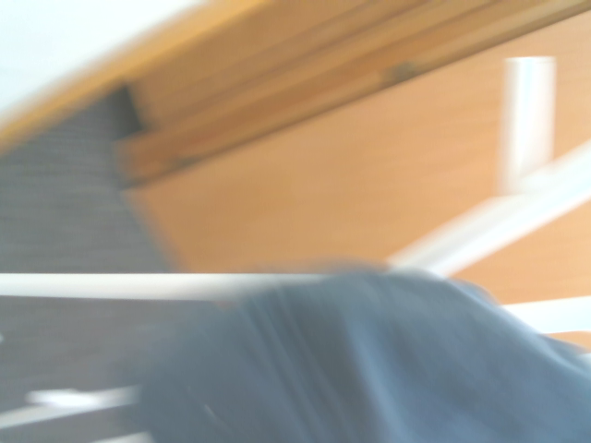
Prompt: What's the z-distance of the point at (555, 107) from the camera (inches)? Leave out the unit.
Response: 56.2

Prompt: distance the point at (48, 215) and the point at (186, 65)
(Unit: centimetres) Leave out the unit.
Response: 69.2

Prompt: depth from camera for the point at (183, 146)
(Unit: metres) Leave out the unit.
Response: 1.952

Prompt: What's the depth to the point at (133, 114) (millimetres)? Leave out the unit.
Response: 2021

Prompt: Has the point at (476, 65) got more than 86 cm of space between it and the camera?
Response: yep

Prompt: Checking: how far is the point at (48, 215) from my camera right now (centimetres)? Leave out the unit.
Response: 157.6

